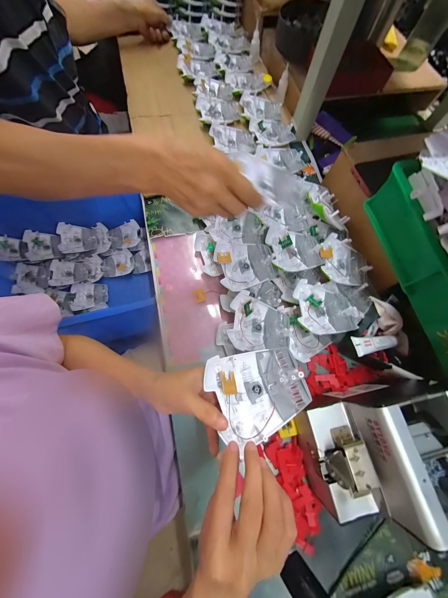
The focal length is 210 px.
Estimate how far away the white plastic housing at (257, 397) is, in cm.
24.6
